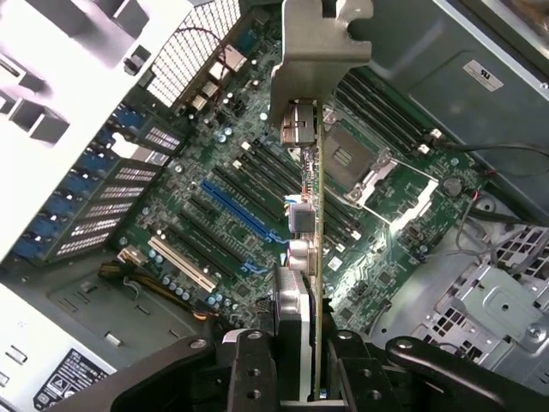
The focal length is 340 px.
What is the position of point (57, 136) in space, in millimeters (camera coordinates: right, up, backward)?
(-240, 83, -372)

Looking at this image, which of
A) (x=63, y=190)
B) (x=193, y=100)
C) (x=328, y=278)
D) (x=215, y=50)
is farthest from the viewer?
(x=328, y=278)

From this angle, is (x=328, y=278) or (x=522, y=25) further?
(x=328, y=278)

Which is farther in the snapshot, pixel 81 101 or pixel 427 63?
pixel 81 101

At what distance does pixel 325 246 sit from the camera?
0.372m

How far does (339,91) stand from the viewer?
0.360 m

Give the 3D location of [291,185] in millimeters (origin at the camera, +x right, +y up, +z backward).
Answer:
(19, 26, -364)

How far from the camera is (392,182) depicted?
14.54 inches

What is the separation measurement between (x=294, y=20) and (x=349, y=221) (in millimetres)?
296

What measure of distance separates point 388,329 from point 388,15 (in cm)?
32.5

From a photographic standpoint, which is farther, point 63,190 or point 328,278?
point 328,278

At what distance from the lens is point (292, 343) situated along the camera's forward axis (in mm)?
115

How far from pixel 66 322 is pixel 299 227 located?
0.200 m

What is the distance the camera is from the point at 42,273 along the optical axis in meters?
0.262

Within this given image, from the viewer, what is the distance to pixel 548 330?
29.9 cm

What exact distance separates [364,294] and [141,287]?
0.778 ft

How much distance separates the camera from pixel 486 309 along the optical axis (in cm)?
29.7

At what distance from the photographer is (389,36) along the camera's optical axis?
29.5 centimetres

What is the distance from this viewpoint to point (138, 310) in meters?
0.315

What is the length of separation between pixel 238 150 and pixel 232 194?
5.0 cm

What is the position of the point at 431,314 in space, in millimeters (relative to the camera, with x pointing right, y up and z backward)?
(184, -122, -393)

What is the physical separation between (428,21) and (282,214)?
8.46 inches

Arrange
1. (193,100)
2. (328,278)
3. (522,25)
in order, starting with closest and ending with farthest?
1. (522,25)
2. (193,100)
3. (328,278)
